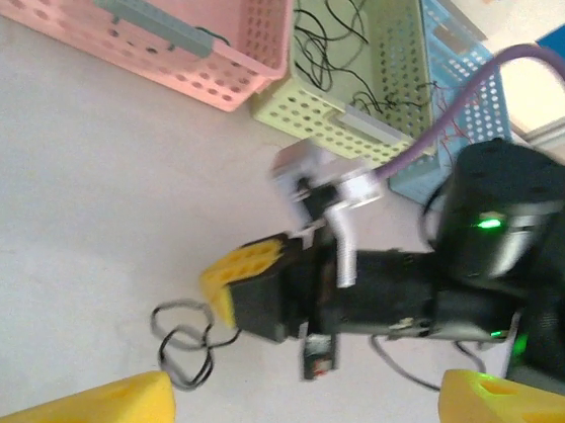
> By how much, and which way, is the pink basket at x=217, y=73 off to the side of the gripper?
7.2 cm to the left
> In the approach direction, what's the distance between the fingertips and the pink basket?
28.5 cm
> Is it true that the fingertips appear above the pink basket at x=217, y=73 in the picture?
No
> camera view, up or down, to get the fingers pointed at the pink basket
Up
